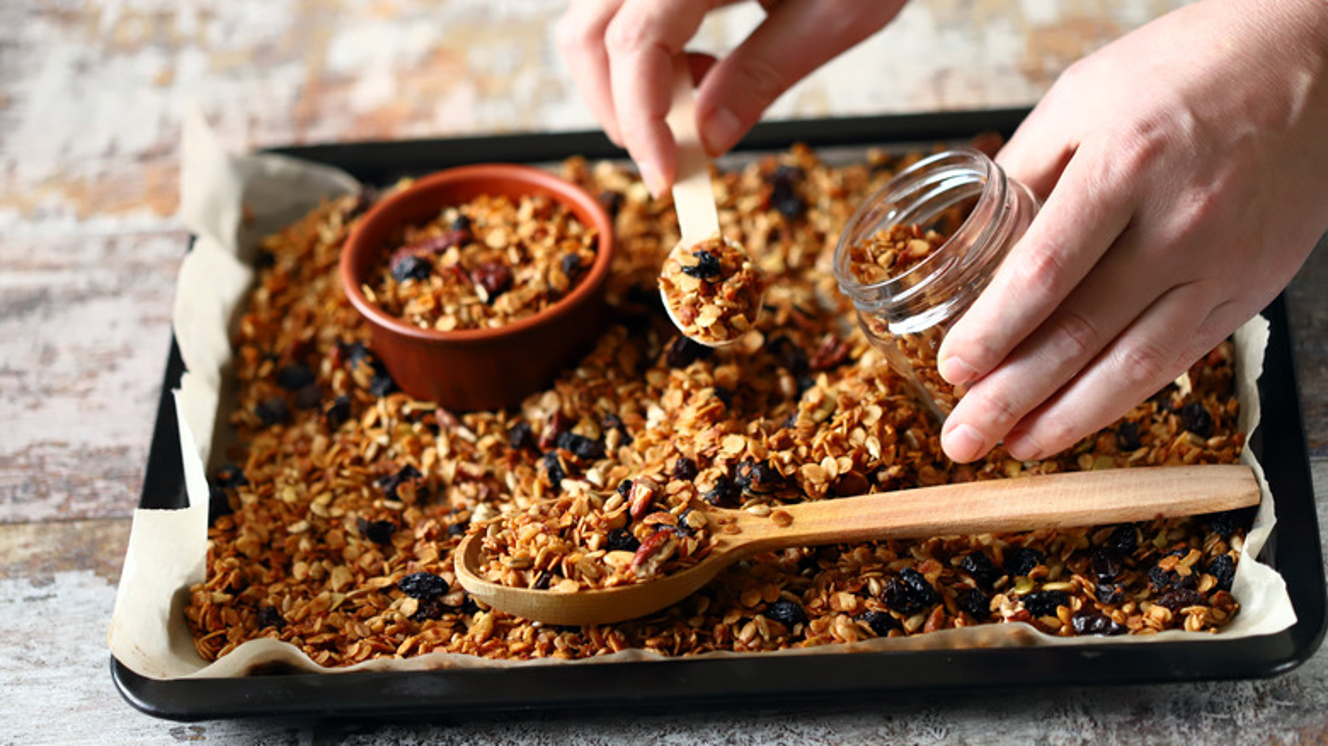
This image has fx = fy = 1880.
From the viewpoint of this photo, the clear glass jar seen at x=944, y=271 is 56.6 centimetres away.
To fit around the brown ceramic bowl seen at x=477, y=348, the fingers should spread 9.0 centimetres.
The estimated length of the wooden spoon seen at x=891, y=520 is 23.8 centimetres.
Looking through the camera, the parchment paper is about 64.5 centimetres away.
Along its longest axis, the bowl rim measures 9.8 centimetres.
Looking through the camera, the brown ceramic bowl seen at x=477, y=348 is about 62.5 centimetres away.
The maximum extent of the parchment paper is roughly 38.6 centimetres.
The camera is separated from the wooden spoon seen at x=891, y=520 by 56.8 centimetres.
